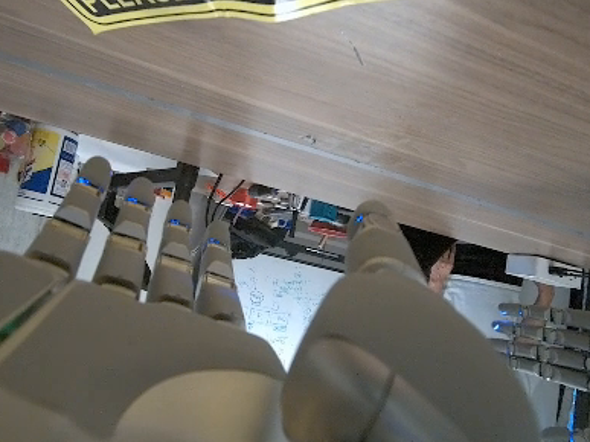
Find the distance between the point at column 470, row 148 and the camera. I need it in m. 0.365 m from the camera.
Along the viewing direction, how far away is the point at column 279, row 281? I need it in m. Around 2.160 m.
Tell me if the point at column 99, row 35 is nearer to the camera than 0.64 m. Yes
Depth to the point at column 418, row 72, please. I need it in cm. The camera is 25.4 cm from the point at column 418, row 72.
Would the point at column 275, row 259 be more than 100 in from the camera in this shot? No
